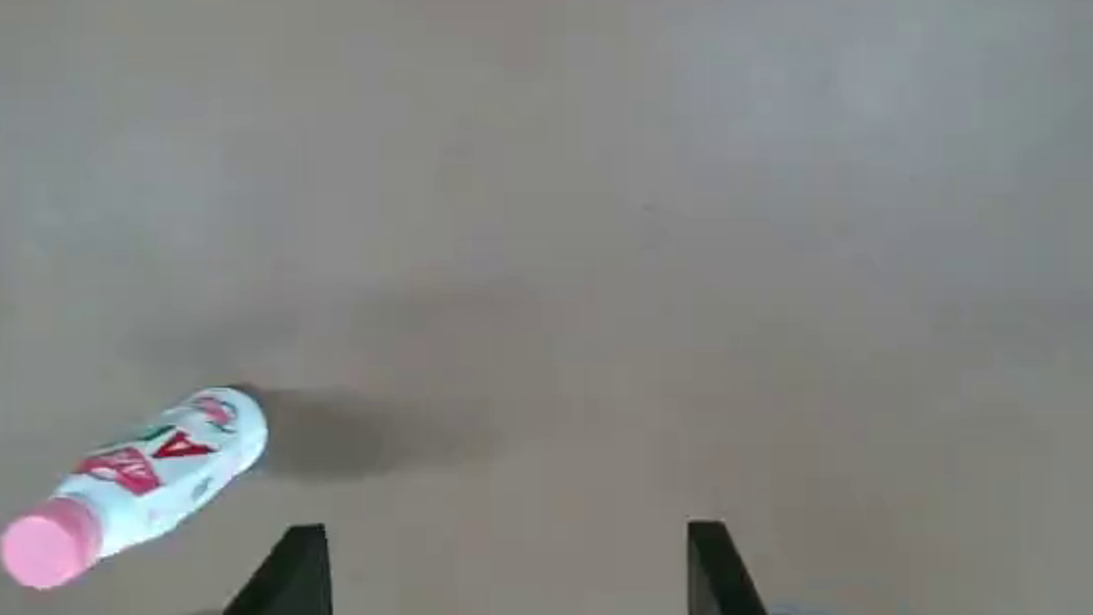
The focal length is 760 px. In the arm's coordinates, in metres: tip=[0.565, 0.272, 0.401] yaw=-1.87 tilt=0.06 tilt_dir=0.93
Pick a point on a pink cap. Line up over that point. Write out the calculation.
Pink cap: pixel (49, 545)
Spot straight below the gripper: (576, 299)
Gap right in the picture ≈ -0.252 m
Gap up in the picture ≈ -0.095 m
Picture right, in the arm's axes = (cos(yaw), sin(yaw)) = (cos(-1.87), sin(-1.87)) = (-0.295, -0.956)
Picture up, in the arm's axes = (-sin(yaw), cos(yaw)) = (0.956, -0.295)
Move = gap right × picture right + gap up × picture up = -0.252 × (-0.295, -0.956) + (-0.095) × (0.956, -0.295) = (-0.016, 0.269) m
Target = tip + move = (0.565, 0.272) + (-0.016, 0.269) = (0.549, 0.541) m
Length of the move = √((-0.016)² + 0.269²) = 0.269 m
Already lined up (within 0.02 m)? 0.269 ≥ 0.02, so no
